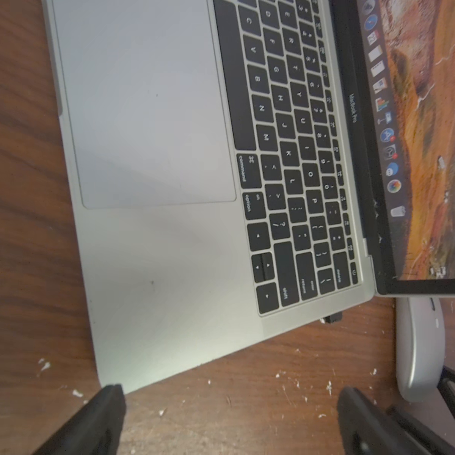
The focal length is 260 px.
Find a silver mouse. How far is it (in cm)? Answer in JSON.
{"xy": [419, 346], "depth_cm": 23.9}
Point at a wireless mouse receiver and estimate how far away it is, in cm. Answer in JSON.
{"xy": [333, 317], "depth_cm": 22.0}
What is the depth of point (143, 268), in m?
0.143
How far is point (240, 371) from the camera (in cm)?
17.4
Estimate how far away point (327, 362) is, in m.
0.218
